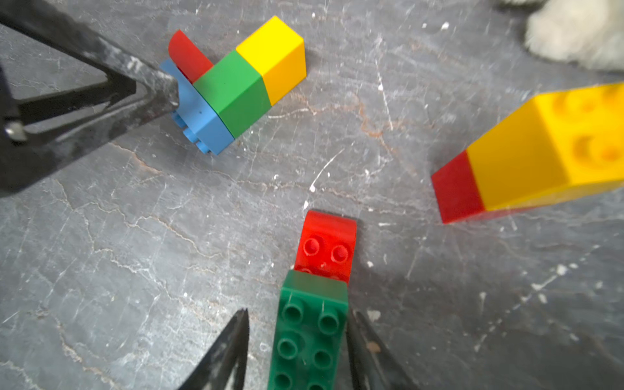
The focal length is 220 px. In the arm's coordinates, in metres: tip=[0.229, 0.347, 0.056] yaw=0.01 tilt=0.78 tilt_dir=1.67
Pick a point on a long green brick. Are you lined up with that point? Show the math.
Long green brick: pixel (309, 338)
Going straight down, the gripper lands at: (302, 320)
Gap right in the image ≈ 0.004 m
Gap up in the image ≈ -0.006 m
Image right, in the arm's axes = (cos(yaw), sin(yaw)) = (cos(0.01), sin(0.01)) = (1.000, 0.010)
Image up, in the arm's axes = (-sin(yaw), cos(yaw)) = (-0.010, 1.000)
Move = gap right × image right + gap up × image up = 0.004 × (1.000, 0.010) + (-0.006) × (-0.010, 1.000) = (0.004, -0.006) m
Target = tip + move = (0.229, 0.347) + (0.004, -0.006) = (0.233, 0.341) m
Length of the move = √(0.004² + (-0.006)²) = 0.007 m
Lined up (within 0.02 m)? 0.007 < 0.02, so yes
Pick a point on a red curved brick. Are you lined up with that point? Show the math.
Red curved brick: pixel (326, 243)
Going straight down, the gripper lands at: (302, 320)
Gap right in the image ≈ 0.012 m
Gap up in the image ≈ 0.034 m
Image right, in the arm's axes = (cos(yaw), sin(yaw)) = (cos(0.01), sin(0.01)) = (1.000, 0.010)
Image up, in the arm's axes = (-sin(yaw), cos(yaw)) = (-0.010, 1.000)
Move = gap right × image right + gap up × image up = 0.012 × (1.000, 0.010) + 0.034 × (-0.010, 1.000) = (0.012, 0.034) m
Target = tip + move = (0.229, 0.347) + (0.012, 0.034) = (0.241, 0.381) m
Length of the move = √(0.012² + 0.034²) = 0.036 m
Lined up (within 0.02 m)? 0.036 ≥ 0.02, so no
